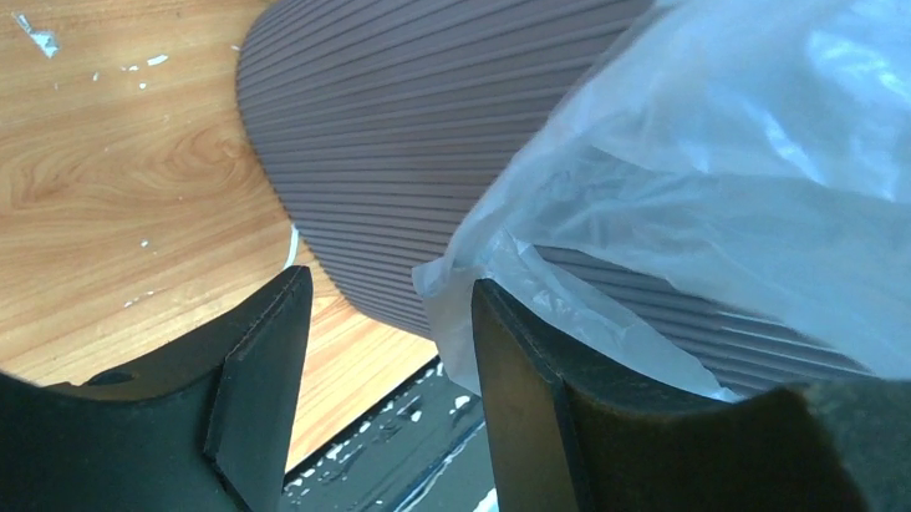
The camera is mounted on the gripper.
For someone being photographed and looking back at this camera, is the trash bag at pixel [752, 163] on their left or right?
left
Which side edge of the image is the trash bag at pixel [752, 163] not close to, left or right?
left
